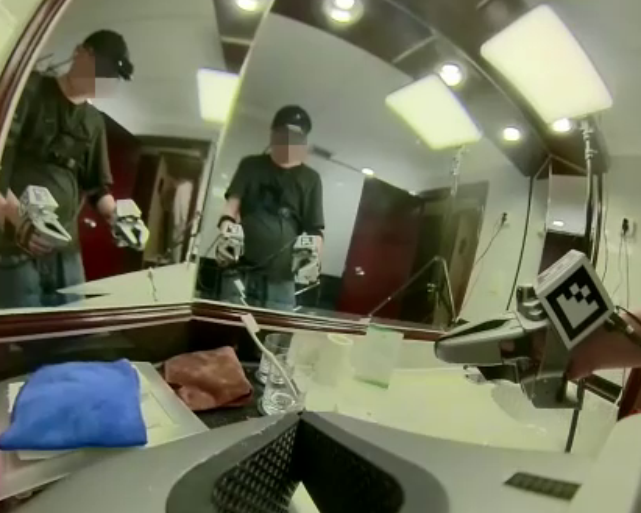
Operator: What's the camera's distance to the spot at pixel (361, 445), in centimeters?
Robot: 6.3cm.
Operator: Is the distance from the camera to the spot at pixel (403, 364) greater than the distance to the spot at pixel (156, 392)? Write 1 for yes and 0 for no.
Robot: 1
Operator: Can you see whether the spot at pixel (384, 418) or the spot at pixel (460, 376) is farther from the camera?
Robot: The spot at pixel (460, 376).
